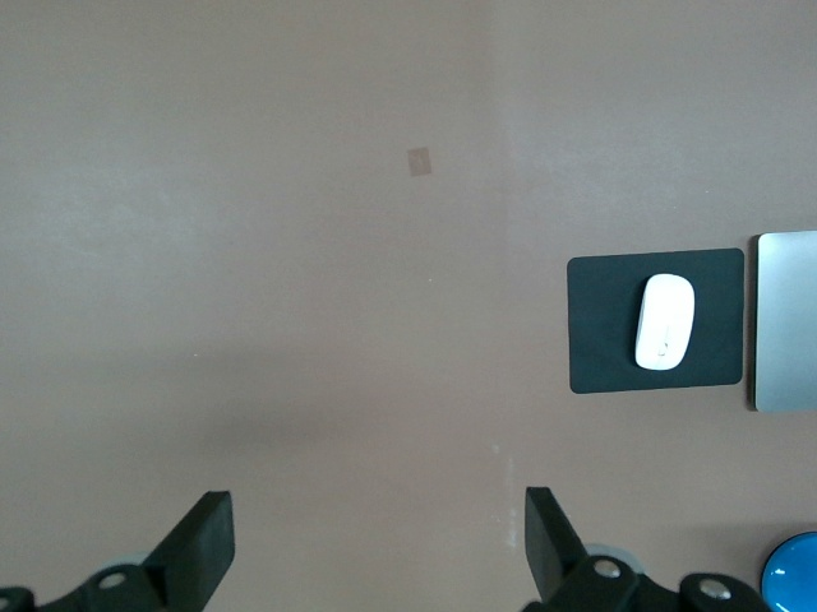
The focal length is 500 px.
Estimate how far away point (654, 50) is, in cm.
54.0
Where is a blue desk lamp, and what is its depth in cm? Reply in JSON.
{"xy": [795, 575], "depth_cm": 60.6}
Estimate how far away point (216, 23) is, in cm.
53.7
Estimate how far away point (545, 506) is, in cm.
13.3
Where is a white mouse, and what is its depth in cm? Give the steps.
Position in the image: (667, 321)
Endpoints: (658, 370), (672, 274)
Size in pixels = sqrt((672 - 658)^2 + (370 - 274)^2) = 97 px
Real size: about 11.2 cm
Distance = focal length * real size / size in pixels = 500 * 11.2 / 97 = 57.7 cm
